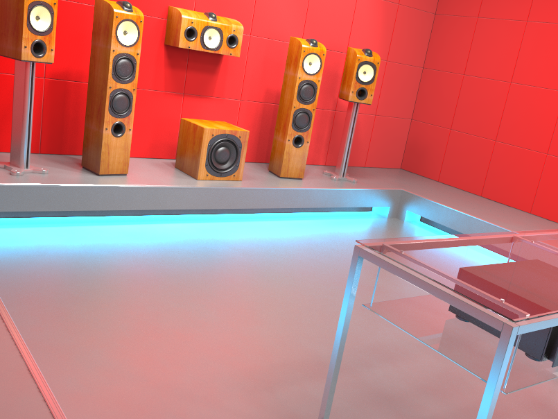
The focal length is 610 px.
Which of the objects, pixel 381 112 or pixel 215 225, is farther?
pixel 381 112

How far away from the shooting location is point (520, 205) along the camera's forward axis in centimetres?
512

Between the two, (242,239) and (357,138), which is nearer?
(242,239)

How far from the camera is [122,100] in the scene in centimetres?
378

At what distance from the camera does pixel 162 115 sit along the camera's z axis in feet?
15.0

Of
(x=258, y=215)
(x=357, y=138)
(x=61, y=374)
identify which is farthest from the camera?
(x=357, y=138)

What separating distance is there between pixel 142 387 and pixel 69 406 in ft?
0.84

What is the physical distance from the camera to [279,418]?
2.07 metres

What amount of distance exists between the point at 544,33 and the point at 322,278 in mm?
3000

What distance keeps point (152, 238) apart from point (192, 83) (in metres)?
1.50

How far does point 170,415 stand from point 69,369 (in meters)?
0.43

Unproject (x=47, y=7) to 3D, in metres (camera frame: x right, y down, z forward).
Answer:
(-1.26, -1.10, 3.40)

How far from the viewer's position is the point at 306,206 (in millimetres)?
4577

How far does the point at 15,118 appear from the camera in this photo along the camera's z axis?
358 cm

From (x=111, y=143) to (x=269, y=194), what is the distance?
1.13 meters

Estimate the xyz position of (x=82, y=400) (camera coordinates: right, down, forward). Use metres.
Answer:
(-0.64, 0.62, 1.98)

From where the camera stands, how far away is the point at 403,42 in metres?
5.71

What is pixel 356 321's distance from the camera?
2.96 m

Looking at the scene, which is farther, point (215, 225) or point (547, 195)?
point (547, 195)

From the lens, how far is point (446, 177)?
574cm

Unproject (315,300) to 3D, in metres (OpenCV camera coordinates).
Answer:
(0.18, 0.46, 3.13)

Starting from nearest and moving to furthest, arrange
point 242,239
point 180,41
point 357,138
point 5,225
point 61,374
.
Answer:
1. point 61,374
2. point 5,225
3. point 242,239
4. point 180,41
5. point 357,138

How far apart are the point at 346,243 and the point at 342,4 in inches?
85.7
